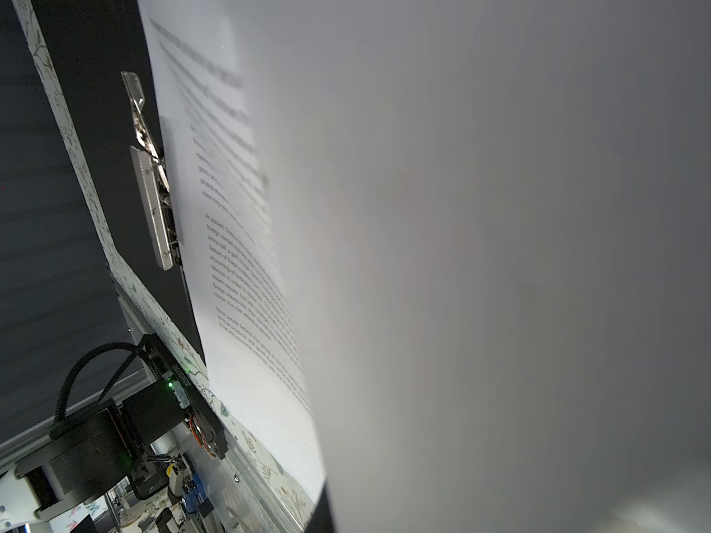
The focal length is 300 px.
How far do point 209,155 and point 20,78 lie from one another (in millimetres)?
494

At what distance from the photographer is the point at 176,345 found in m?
0.38

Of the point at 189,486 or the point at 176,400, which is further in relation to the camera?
the point at 189,486

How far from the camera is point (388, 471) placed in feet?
0.23

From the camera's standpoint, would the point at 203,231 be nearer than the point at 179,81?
No

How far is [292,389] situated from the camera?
0.574 ft

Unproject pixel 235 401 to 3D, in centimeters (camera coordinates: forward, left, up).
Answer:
(25.9, 10.1, -10.6)

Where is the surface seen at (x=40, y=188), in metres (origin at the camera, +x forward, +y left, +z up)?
(0.461, 0.475, 0.111)

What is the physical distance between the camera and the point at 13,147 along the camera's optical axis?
16.65 inches

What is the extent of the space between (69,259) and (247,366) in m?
0.53

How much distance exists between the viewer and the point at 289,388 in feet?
0.58

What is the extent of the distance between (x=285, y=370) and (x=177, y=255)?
102mm

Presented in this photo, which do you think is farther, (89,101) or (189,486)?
(189,486)

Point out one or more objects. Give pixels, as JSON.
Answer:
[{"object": "close sheet", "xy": [552, 231]}]

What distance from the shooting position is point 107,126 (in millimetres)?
249

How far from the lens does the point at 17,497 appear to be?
0.31 m

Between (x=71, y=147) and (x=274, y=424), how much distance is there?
43.7 centimetres

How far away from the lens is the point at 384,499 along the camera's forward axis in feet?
0.21
